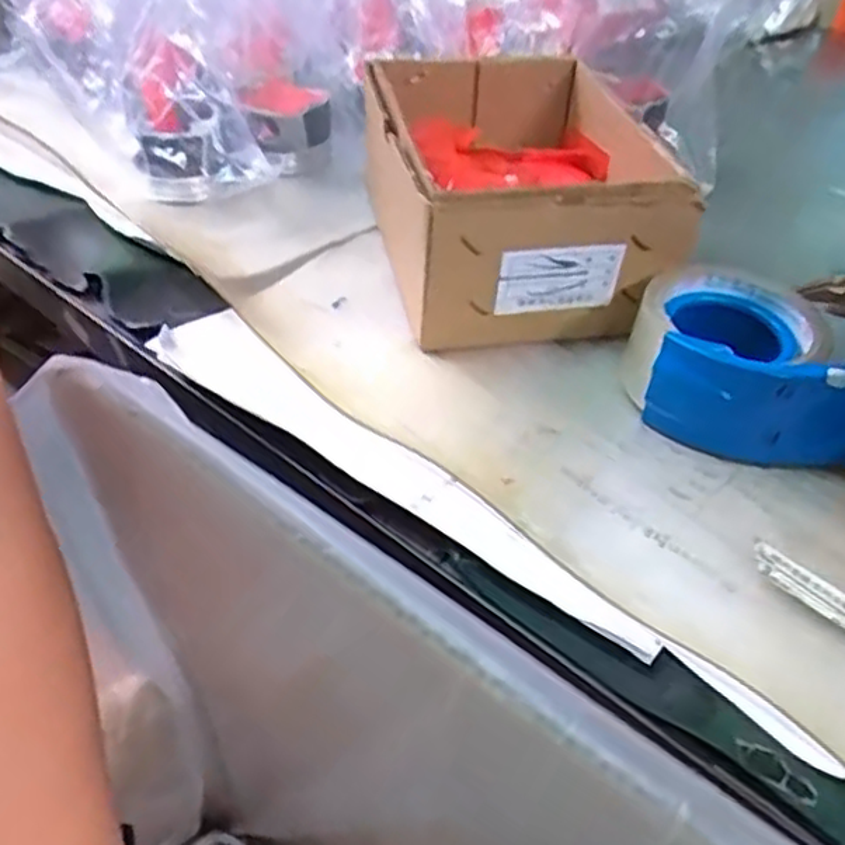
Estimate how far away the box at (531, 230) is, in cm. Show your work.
Edge pixels: (370, 203), (704, 203)
Actual size ≈ 20.8 cm
Size in pixels = 704 − 370 = 334 px
Focal length ≈ 820 px
Distance from the camera = focal length × actual size ÷ size in pixels = 820 × 20.8 ÷ 334 = 51.1 cm
